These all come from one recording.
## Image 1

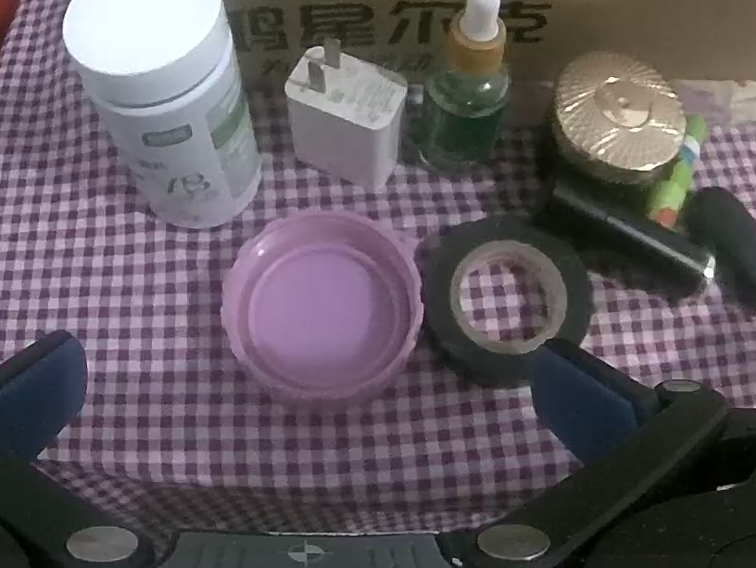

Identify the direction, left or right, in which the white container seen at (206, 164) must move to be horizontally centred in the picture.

right

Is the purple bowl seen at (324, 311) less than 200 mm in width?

yes

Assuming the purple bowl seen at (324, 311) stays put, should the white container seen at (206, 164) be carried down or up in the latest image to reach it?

down

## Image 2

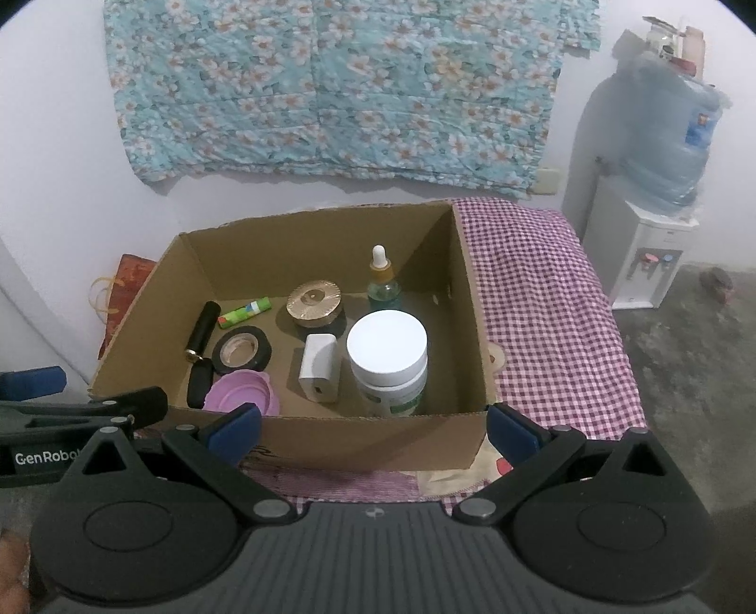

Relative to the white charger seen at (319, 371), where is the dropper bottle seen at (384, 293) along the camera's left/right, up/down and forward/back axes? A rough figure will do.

right by 54 mm; up by 67 mm; forward by 28 mm

